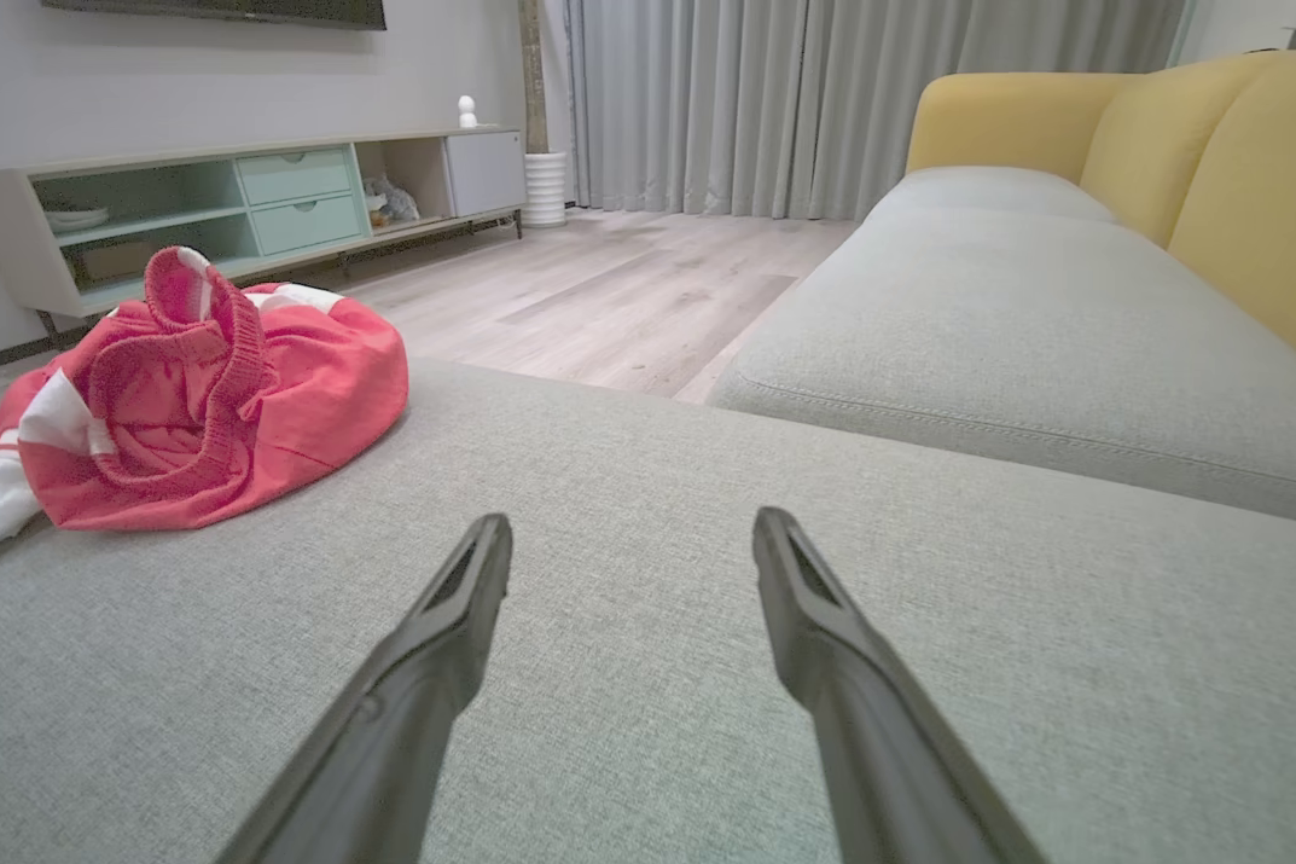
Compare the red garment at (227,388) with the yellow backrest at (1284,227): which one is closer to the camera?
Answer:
the red garment
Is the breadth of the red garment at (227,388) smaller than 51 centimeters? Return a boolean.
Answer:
true
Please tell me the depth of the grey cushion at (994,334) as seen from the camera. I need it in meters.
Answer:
0.573 meters
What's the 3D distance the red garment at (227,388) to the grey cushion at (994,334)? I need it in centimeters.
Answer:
63.3 centimeters
